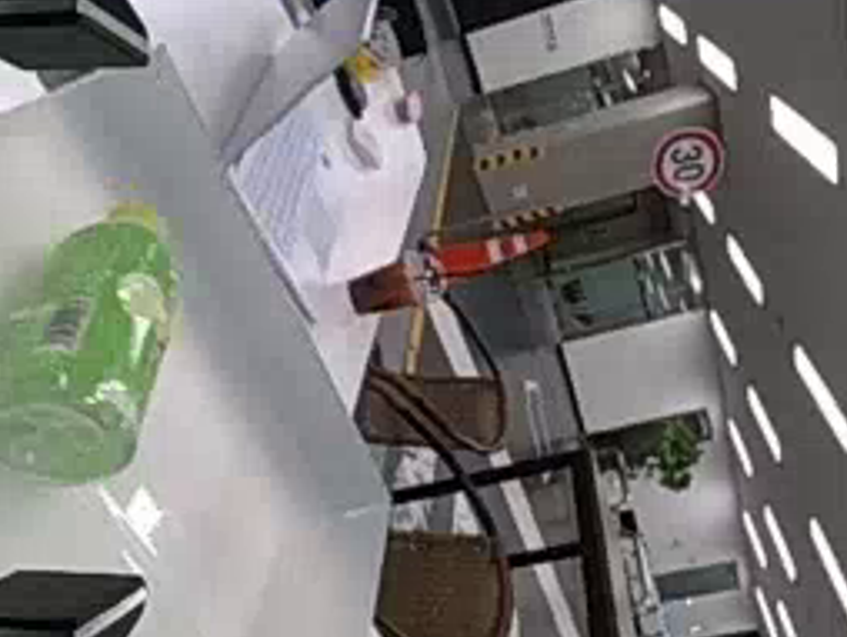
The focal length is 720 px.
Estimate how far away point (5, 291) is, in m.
0.328
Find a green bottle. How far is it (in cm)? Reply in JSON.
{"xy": [55, 411], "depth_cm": 28.3}
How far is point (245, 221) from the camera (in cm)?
40.5
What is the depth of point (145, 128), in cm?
37.1
